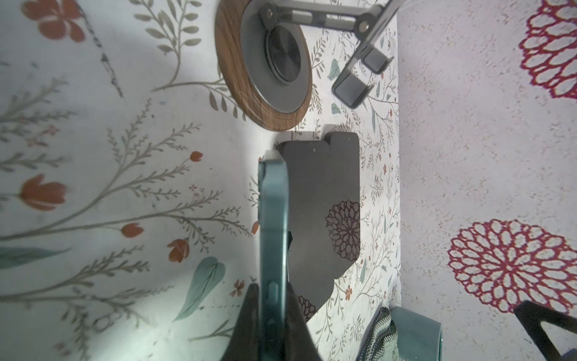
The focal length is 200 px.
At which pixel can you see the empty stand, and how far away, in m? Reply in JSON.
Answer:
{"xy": [265, 62], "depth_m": 0.134}

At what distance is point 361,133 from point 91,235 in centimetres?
29.2

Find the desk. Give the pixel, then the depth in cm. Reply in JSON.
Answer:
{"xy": [125, 156], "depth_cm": 8.9}

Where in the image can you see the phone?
(273,219)

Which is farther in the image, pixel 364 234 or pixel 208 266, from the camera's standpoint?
pixel 364 234

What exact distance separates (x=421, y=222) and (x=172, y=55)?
1.828ft

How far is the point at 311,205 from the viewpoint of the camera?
17.8cm

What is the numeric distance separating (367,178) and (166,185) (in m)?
0.277

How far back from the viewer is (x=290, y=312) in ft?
0.238

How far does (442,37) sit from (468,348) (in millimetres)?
608

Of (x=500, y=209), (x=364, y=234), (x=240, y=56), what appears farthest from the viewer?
(x=500, y=209)

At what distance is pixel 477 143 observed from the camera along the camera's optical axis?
0.387m

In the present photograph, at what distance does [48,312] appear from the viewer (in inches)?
2.87

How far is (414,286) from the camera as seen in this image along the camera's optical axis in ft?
1.594

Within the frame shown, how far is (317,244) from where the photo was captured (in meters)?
0.187

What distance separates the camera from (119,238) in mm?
88

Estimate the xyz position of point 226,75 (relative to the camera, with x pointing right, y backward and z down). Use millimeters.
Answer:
(-27, -122, -59)

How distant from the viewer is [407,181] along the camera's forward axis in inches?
18.59

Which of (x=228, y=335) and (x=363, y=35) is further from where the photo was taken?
(x=228, y=335)

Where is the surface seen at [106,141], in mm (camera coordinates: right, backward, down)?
(-69, -84, -15)
